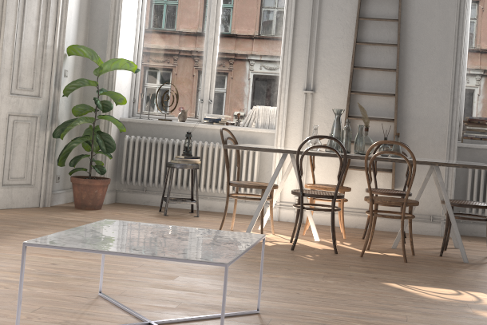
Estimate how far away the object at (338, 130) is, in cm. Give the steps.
Edge pixels: (336, 107), (334, 147)
Physical size ≈ 35.4 cm
Size in pixels = sqrt((336 - 334)^2 + (147 - 107)^2) = 40 px
Focal length ≈ 710 px
Distance from the camera = focal length * physical size / size in pixels = 710 * 35.4 / 40 = 628.4 cm
